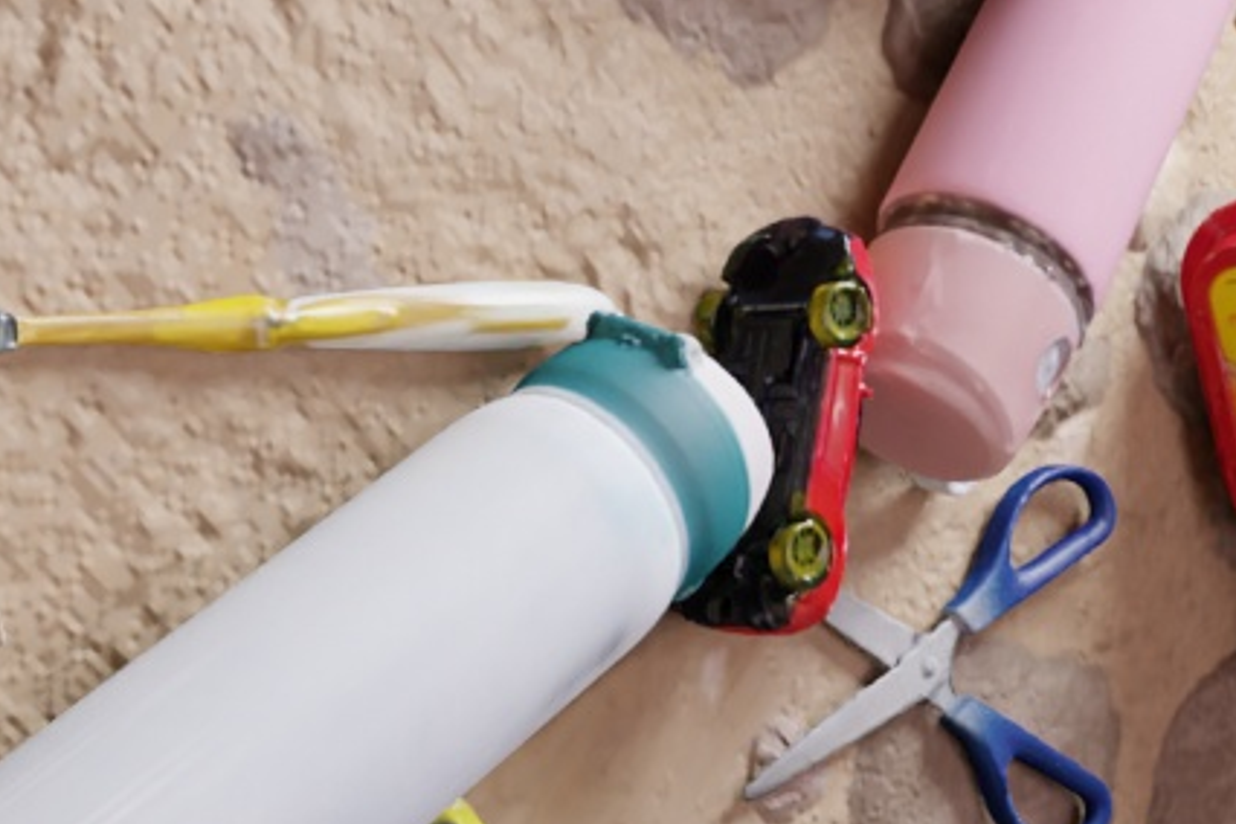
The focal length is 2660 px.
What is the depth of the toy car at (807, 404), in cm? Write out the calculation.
Edges: (802, 216), (749, 634)
True size ≈ 10.6 cm
Size in pixels = √((802 - 749)² + (634 - 216)²) = 421 px
Depth = focal length × true size / size in pixels = 2660 × 10.6 / 421 = 67.0 cm
